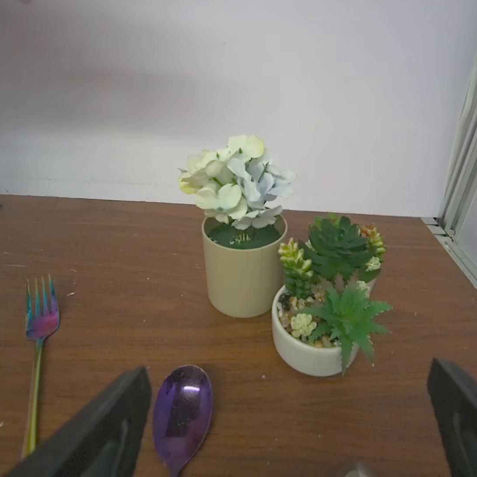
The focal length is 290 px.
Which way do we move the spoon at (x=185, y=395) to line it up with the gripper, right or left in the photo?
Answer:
right
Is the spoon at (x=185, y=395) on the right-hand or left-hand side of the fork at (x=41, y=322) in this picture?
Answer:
right
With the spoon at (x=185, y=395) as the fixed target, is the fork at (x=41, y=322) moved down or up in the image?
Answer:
down
